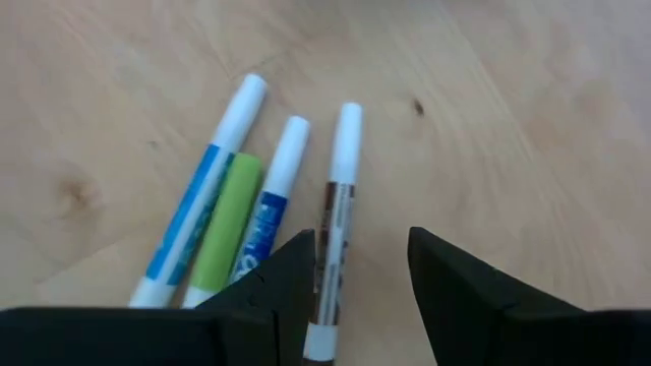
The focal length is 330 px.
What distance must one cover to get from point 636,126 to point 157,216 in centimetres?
19.9

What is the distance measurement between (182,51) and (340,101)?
64 mm

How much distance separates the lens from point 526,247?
0.130 m

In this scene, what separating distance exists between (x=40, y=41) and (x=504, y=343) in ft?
0.563

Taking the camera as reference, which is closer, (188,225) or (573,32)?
(188,225)

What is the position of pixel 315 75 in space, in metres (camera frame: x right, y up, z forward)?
(-0.004, 0.043, 0.130)

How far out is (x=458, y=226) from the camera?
0.421 feet

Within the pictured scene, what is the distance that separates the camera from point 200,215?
0.372 ft

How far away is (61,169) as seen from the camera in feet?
0.383

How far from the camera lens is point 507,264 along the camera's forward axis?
128mm

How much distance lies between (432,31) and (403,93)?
0.101ft

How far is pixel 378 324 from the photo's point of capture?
0.121 m

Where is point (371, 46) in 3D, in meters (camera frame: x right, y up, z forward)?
(0.018, 0.056, 0.134)

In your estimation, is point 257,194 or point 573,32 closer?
point 257,194

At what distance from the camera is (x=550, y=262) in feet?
0.427

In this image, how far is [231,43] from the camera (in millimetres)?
128
